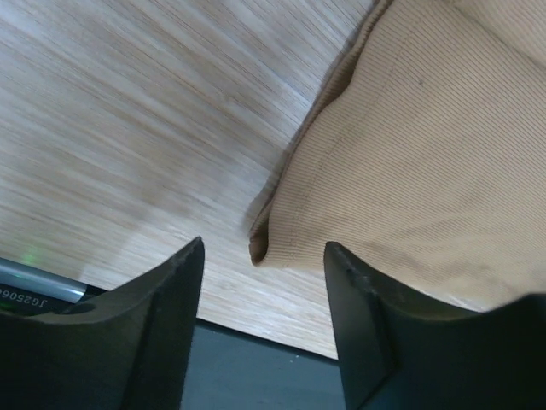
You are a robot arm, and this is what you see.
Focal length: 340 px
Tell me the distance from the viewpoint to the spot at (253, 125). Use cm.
It's roughly 14 cm from the lens.

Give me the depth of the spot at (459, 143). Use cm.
The spot at (459, 143) sits about 17 cm away.

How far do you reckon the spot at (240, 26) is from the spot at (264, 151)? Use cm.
About 5 cm.

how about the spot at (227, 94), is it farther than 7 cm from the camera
yes

